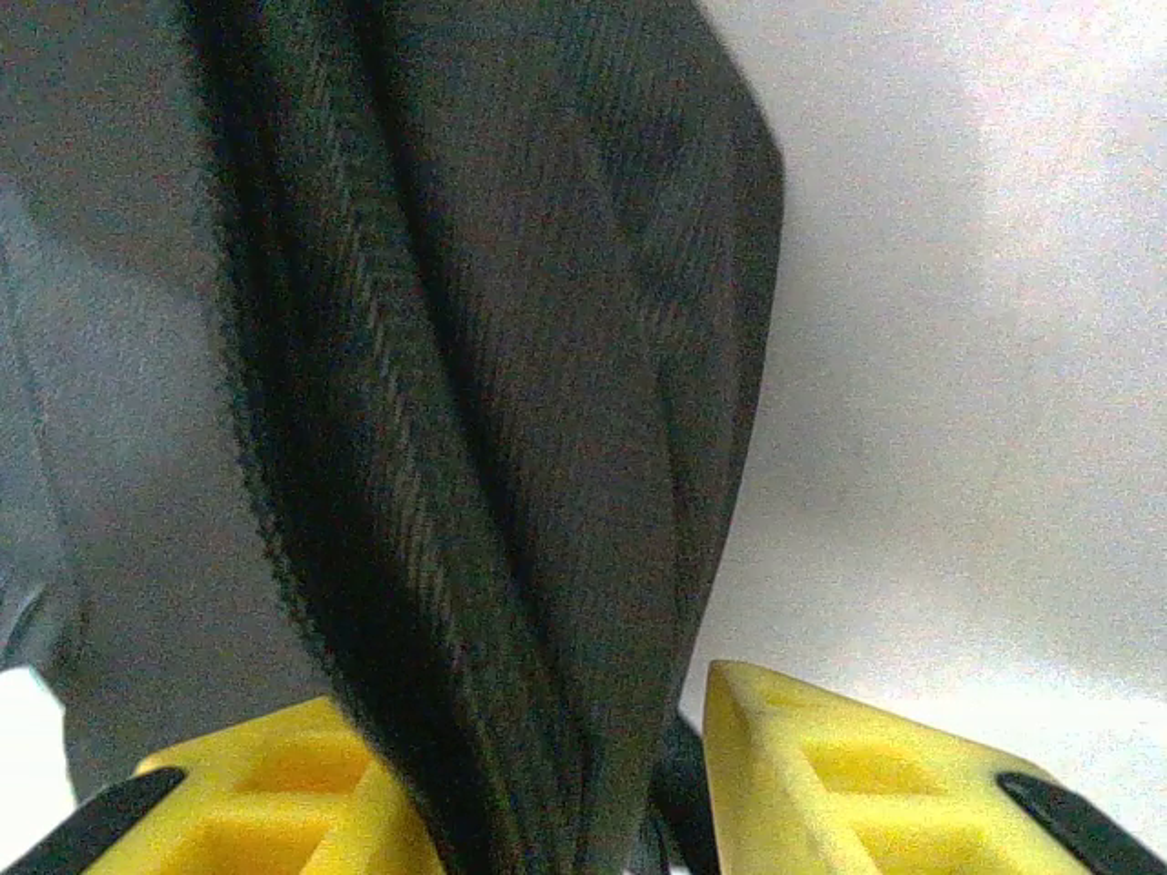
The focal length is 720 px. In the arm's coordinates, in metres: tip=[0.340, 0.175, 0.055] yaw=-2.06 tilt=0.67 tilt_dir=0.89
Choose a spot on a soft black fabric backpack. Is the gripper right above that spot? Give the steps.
Soft black fabric backpack: pixel (500, 214)
Going straight down, the gripper lands at: (734, 570)
Offset right in the image ≈ -0.007 m
Offset up in the image ≈ 0.060 m
Image right, in the arm's axes = (cos(yaw), sin(yaw)) = (cos(-2.06), sin(-2.06)) = (-0.470, -0.883)
Image up, in the arm's axes = (-sin(yaw), cos(yaw)) = (0.883, -0.470)
Move = offset right · image right + offset up · image up = -0.007 · (-0.470, -0.883) + 0.060 · (0.883, -0.470) = (0.056, -0.022) m
Goal = tip + move = (0.340, 0.175) + (0.056, -0.022) = (0.396, 0.153) m
Distance to move = √(0.056² + (-0.022)²) = 0.060 m
Lined up (within 0.02 m)? 0.060 ≥ 0.02, so no
